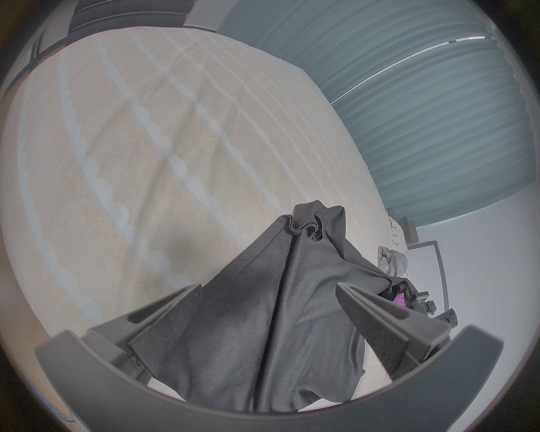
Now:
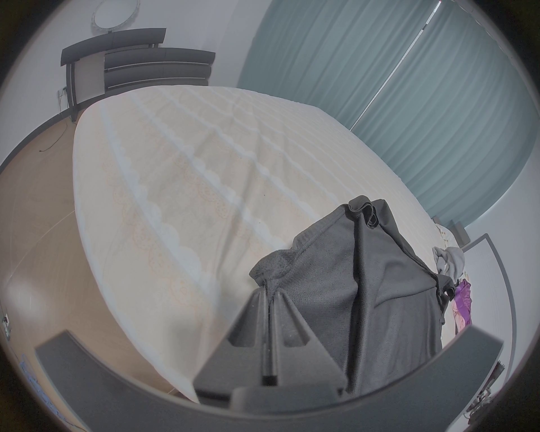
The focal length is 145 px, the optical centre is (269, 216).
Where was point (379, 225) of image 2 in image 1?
[325, 236]
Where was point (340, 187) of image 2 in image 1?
[290, 185]
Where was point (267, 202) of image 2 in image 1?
[172, 224]
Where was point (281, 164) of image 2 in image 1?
[210, 154]
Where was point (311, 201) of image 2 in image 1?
[240, 213]
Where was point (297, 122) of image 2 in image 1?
[264, 84]
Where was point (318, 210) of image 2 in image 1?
[246, 227]
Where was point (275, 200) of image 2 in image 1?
[185, 220]
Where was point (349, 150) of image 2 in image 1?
[320, 129]
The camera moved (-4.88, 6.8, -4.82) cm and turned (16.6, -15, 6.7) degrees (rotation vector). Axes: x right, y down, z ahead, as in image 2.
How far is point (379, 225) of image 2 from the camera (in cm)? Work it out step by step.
In image 1: (325, 236)
Lens distortion: too large to triangulate
Depth ~ 25.7 cm
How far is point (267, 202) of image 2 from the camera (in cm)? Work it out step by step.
In image 1: (172, 224)
Lens distortion: too large to triangulate
Depth ~ 17.4 cm
